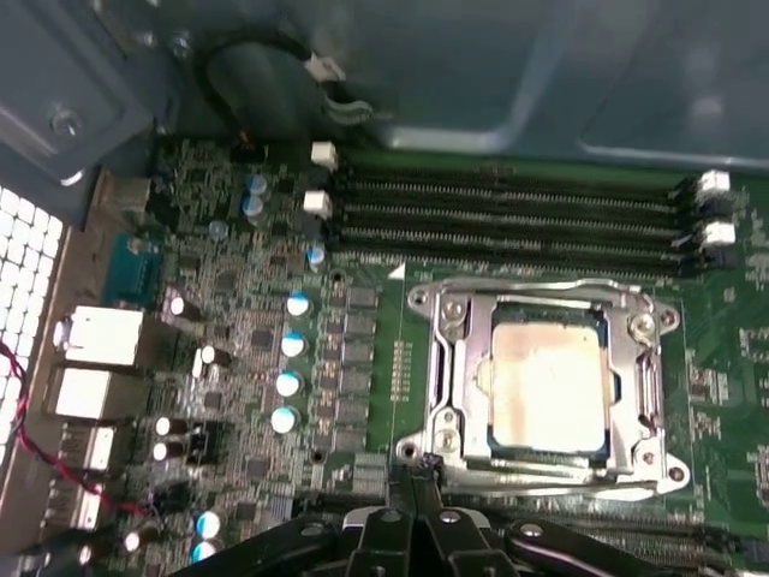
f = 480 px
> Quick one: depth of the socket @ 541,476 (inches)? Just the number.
6
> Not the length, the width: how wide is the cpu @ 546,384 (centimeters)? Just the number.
5
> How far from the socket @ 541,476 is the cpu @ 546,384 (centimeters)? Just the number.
3
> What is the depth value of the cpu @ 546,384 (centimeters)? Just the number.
17
